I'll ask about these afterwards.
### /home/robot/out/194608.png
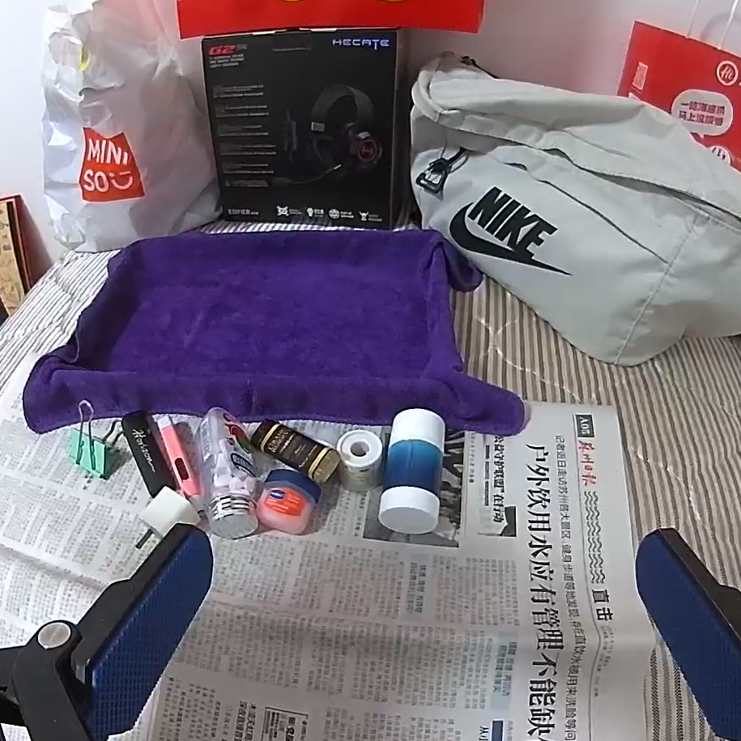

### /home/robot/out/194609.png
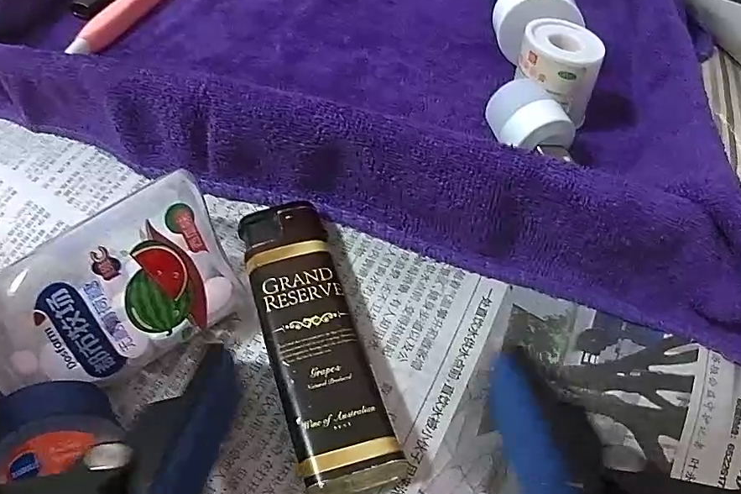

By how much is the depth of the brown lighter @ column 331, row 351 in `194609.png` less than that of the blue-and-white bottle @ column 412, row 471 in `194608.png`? 7.1 in
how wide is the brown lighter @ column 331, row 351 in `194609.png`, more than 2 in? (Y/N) N
